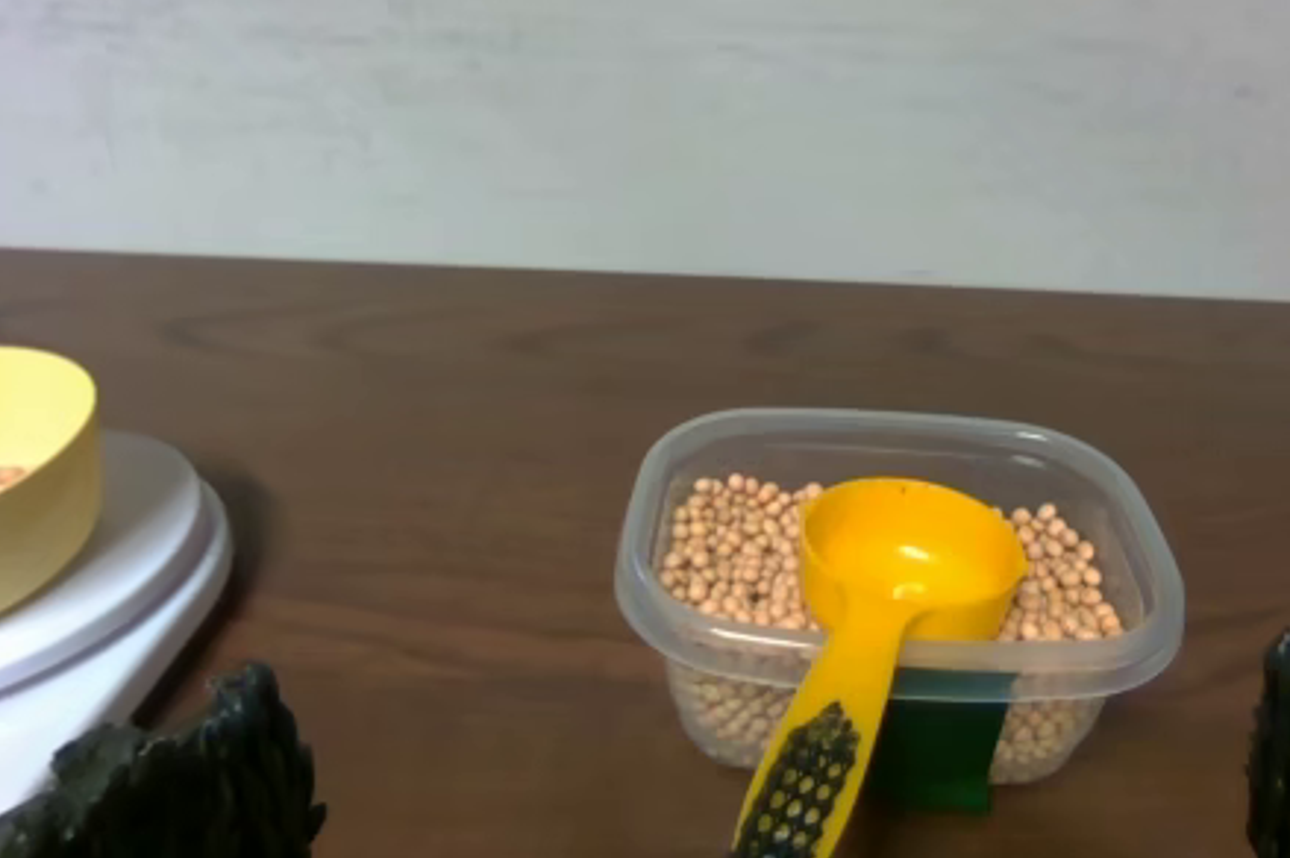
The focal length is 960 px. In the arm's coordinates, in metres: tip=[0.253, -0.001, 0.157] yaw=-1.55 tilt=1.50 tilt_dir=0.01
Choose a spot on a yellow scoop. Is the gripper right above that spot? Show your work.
Yellow scoop: pixel (912, 550)
Going straight down, the gripper lands: below the image
Error right in the image ≈ 0.050 m
Error up in the image ≈ 0.167 m
Image right, in the arm's axes = (cos(yaw), sin(yaw)) = (cos(-1.55), sin(-1.55)) = (0.021, -1.000)
Image up, in the arm's axes = (-sin(yaw), cos(yaw)) = (1.000, 0.021)
Move = error right · image right + error up · image up = 0.050 · (0.021, -1.000) + 0.167 · (1.000, 0.021) = (0.168, -0.046) m
Target = tip + move = (0.253, -0.001) + (0.168, -0.046) = (0.421, -0.047) m
Distance to move = √(0.168² + (-0.046)²) = 0.174 m
Lined up (within 0.02 m)? 0.174 ≥ 0.02, so no
